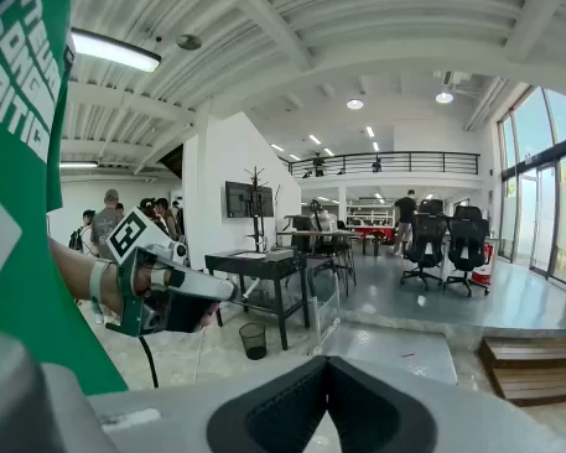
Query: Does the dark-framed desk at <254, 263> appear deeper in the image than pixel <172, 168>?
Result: Nope.
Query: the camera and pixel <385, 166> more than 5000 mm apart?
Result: Yep.
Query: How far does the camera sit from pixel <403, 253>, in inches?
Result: Approx. 91 in.
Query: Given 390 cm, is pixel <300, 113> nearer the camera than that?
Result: Nope.
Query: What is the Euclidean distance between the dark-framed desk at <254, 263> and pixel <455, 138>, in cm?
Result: Approx. 827 cm.
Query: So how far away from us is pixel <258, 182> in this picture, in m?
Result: Approx. 4.51 m.
